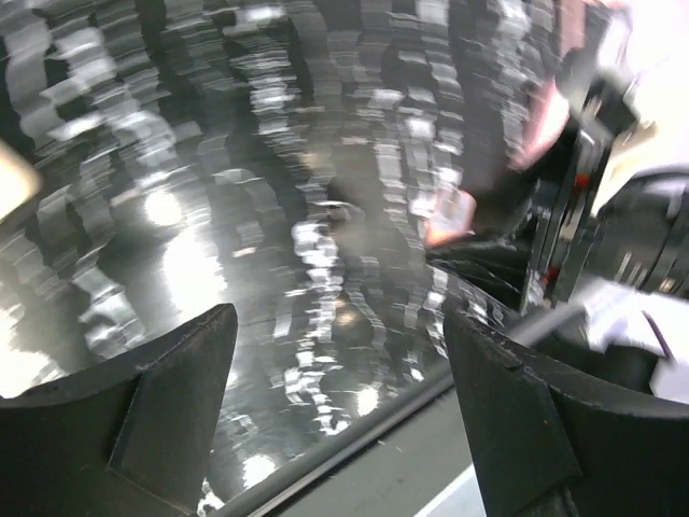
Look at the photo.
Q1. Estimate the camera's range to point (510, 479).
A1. about 9 cm

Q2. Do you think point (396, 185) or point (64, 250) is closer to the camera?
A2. point (64, 250)

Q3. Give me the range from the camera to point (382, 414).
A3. about 43 cm

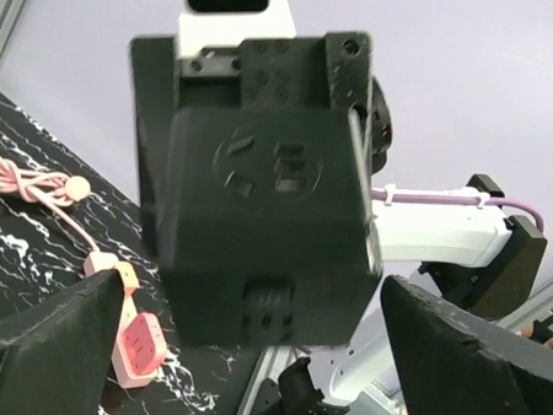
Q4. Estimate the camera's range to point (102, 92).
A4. about 87 cm

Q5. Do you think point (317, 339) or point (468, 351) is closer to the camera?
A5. point (468, 351)

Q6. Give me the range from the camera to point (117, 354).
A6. about 58 cm

